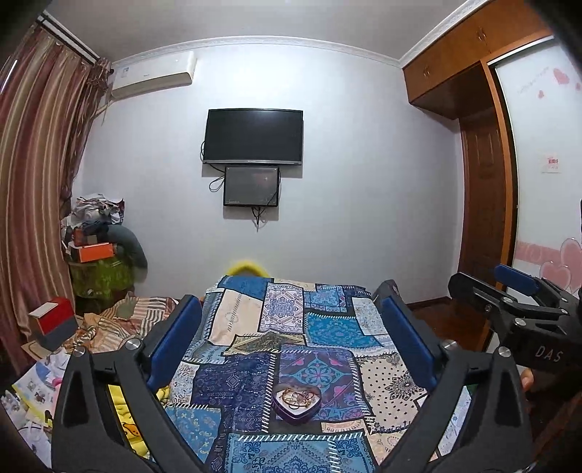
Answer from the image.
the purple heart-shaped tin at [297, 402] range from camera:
0.34 m
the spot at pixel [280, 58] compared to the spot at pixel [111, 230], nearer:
the spot at pixel [111, 230]
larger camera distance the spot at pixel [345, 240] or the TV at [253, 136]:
the spot at pixel [345, 240]
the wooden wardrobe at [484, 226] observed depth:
1.47 m
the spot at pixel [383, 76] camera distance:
1.59 m
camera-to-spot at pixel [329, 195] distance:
1.67 m
